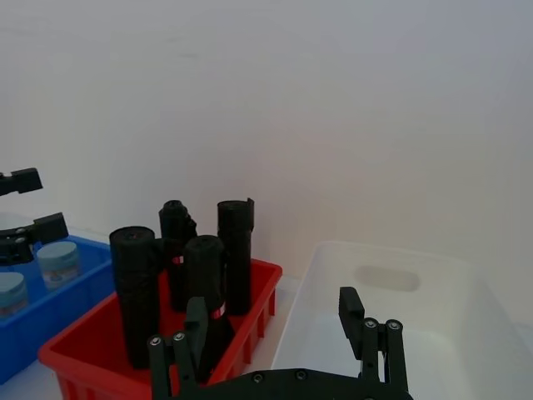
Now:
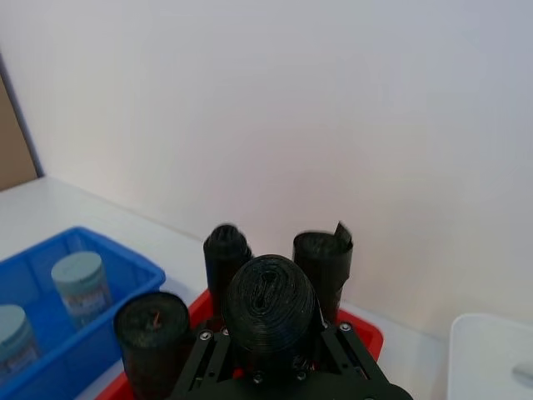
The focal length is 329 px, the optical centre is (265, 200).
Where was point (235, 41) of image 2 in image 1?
[174, 90]
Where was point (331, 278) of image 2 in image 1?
[242, 223]
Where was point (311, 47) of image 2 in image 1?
[223, 92]
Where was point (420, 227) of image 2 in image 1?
[303, 202]
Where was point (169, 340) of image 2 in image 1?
[144, 242]
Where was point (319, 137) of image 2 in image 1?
[233, 149]
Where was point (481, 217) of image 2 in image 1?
[334, 189]
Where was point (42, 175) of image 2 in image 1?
out of view
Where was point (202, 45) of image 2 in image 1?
[151, 93]
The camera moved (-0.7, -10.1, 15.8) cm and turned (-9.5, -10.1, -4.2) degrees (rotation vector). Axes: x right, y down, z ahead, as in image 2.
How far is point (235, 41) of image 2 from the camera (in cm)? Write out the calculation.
Same point in image 1: (174, 90)
Lens distortion: small
Corrected for the turn = (174, 90) rotated by (9.5, 10.1, 4.2) degrees = (240, 25)
Shift in y = 25 - 41 = -16 px
Pixels from centre = 25 - 200 = -175 px
Depth = (focal length * move down - pixels from centre * move ahead) / shift = (329 * (-10.1) - (-175) * 15.8) / (-16) = (-3322.9 - (-2765)) / (-16) = -557.9 / (-16) = 34.9 cm
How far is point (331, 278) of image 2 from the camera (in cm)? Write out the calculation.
Same point in image 1: (242, 223)
Lens distortion: small
Corrected for the turn = (242, 223) rotated by (9.5, 10.1, 4.2) degrees = (301, 169)
Shift in y = 169 - 278 = -109 px
Pixels from centre = 169 - 200 = -31 px
Depth = (focal length * move down - pixels from centre * move ahead) / shift = (329 * (-10.1) - (-31) * 15.8) / (-109) = (-3322.9 - (-489.8)) / (-109) = -2833.1 / (-109) = 26.0 cm
